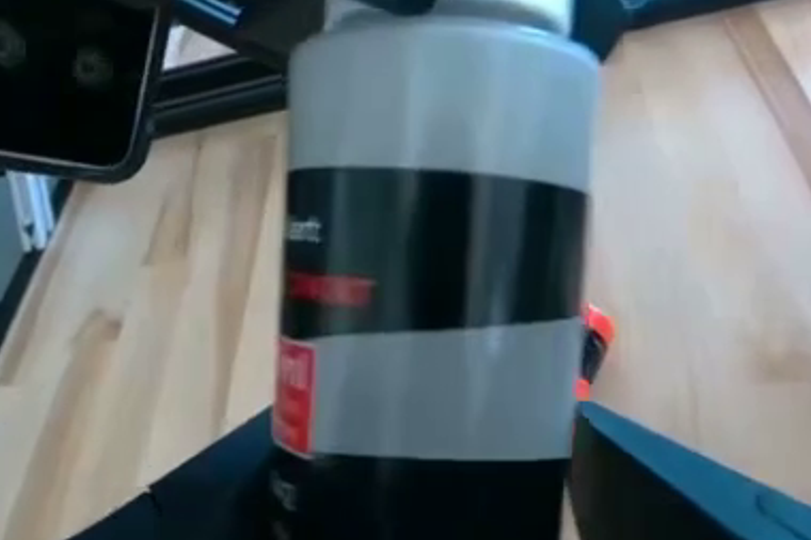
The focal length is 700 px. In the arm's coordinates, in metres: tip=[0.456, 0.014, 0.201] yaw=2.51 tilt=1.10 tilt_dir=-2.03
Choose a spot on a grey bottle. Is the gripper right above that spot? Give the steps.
Grey bottle: at (436, 325)
Going straight down, the gripper lands at: (447, 437)
Error right in the image ≈ 0.008 m
Error up in the image ≈ -0.011 m, ignoring height (the point only appears above the landing spot because of the viewpoint)
Image right, in the arm's axes = (cos(yaw), sin(yaw)) = (cos(2.51), sin(2.51)) = (-0.807, 0.590)
Image up, in the arm's axes = (-sin(yaw), cos(yaw)) = (-0.590, -0.807)
Move = error right * image right + error up * image up = 0.008 * (-0.807, 0.590) + (-0.011) * (-0.590, -0.807) = (0.000, 0.014) m
New position = tip + move = (0.456, 0.014) + (0.000, 0.014) = (0.456, 0.028) m
Length of the move = sqrt(0.000^2 + 0.014^2) = 0.014 m
Lined up (within 0.02 m)? 0.014 < 0.02, so yes
